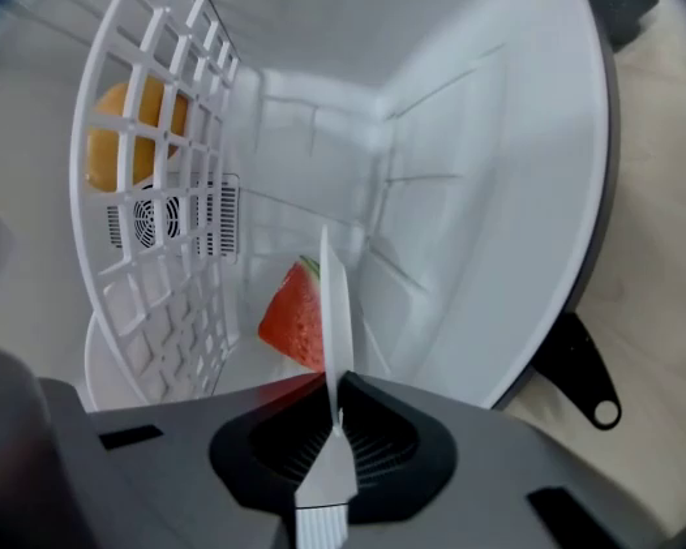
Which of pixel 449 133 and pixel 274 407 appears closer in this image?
pixel 274 407

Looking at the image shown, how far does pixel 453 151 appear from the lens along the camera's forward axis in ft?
0.293

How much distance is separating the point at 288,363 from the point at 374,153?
280 millimetres

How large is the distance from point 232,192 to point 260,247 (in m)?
0.070

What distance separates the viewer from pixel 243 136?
0.174 metres

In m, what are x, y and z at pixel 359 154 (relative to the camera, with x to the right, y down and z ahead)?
(0.018, -0.133, 0.200)

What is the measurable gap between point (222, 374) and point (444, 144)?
0.313m

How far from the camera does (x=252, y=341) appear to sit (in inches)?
10.44

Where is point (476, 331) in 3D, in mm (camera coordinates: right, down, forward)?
(57, 24, 73)

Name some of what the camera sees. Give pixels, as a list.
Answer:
- watermelon slice (291, 318)
- white plate (335, 299)
- wire shelf (174, 222)
- orange (110, 161)

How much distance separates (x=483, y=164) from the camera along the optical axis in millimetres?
72

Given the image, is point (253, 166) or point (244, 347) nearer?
point (253, 166)

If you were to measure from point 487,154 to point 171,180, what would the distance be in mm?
282

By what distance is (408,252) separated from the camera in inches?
5.13

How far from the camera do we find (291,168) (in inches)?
7.73

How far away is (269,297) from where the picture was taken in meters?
0.250

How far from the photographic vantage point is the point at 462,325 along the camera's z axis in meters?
0.081

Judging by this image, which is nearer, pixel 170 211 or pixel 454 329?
pixel 454 329
